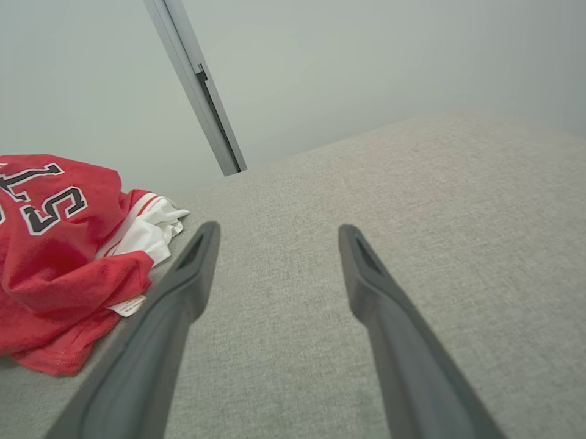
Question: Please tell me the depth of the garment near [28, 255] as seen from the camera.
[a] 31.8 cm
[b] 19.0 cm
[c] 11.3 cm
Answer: [b] 19.0 cm

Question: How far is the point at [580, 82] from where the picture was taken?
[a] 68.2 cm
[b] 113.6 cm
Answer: [a] 68.2 cm

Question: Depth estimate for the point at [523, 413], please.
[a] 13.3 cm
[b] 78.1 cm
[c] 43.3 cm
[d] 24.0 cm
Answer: [a] 13.3 cm

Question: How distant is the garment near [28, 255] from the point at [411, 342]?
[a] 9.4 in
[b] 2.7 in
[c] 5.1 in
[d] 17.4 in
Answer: [a] 9.4 in

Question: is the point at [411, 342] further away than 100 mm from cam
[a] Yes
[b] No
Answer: [b] No

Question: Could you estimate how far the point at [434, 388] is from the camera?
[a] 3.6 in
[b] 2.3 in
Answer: [b] 2.3 in

